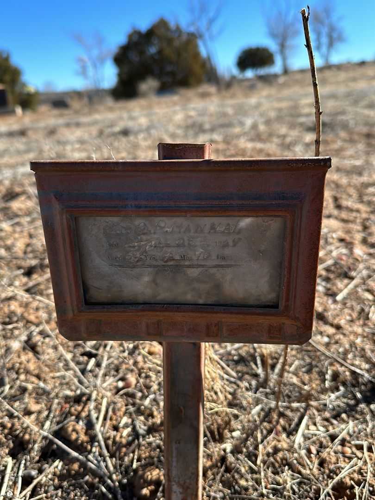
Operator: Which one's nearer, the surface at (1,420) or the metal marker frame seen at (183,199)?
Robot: the metal marker frame seen at (183,199)
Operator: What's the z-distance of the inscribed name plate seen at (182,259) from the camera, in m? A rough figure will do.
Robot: approx. 0.27 m
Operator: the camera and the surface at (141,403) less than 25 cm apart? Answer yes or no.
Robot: no
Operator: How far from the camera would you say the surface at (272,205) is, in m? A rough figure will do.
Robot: approx. 0.25 m
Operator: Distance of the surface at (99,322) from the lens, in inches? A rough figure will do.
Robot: approx. 11 in
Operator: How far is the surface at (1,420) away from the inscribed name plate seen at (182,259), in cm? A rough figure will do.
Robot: approx. 20 cm
